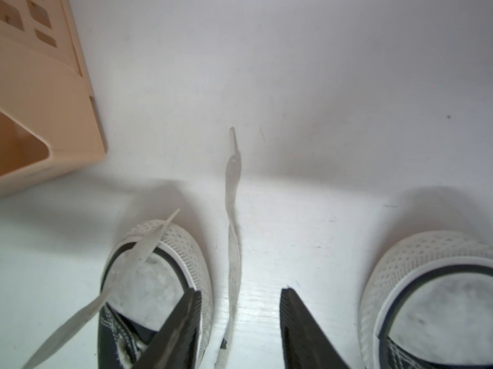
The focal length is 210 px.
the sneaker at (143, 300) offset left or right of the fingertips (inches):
left by 2.3
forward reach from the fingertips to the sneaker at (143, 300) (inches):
1.0
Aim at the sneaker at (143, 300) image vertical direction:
down
